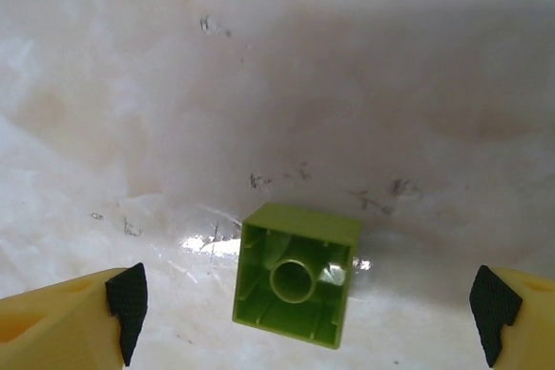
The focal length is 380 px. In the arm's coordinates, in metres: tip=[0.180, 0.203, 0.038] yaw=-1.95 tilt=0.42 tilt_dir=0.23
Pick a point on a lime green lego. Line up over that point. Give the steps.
Lime green lego: pixel (295, 287)
Where the gripper would land: (318, 265)
Offset right in the picture ~ -0.007 m
Offset up in the picture ~ -0.007 m
Picture right, in the arm's axes = (cos(yaw), sin(yaw)) = (cos(-1.95), sin(-1.95)) = (-0.370, -0.929)
Picture up, in the arm's axes = (-sin(yaw), cos(yaw)) = (0.929, -0.370)
Move = offset right * picture right + offset up * picture up = -0.007 * (-0.370, -0.929) + (-0.007) * (0.929, -0.370) = (-0.004, 0.009) m
Target = tip + move = (0.180, 0.203) + (-0.004, 0.009) = (0.176, 0.212) m
Length of the move = sqrt((-0.004)**2 + 0.009**2) = 0.010 m
Lined up already (within 0.02 m)? 0.010 < 0.02, so yes
